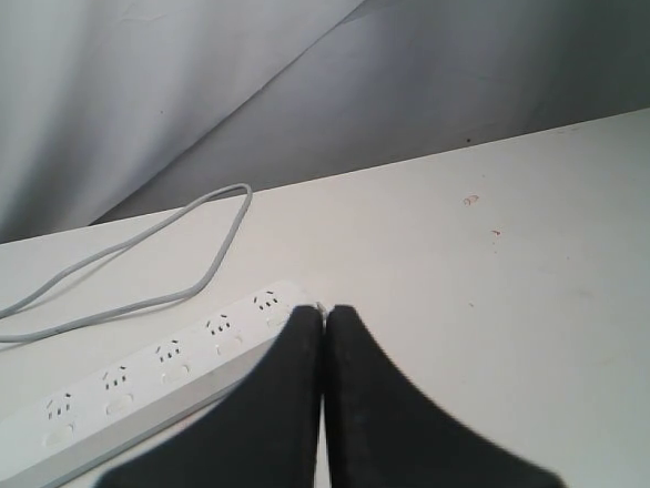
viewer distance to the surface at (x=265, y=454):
62 millimetres
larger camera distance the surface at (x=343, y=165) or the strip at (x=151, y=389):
the surface at (x=343, y=165)
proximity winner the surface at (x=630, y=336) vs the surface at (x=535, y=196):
the surface at (x=630, y=336)
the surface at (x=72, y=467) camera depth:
373 millimetres
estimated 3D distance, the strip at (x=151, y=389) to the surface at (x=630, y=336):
325 millimetres
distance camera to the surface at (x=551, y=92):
759 millimetres
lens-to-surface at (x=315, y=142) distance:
804 millimetres
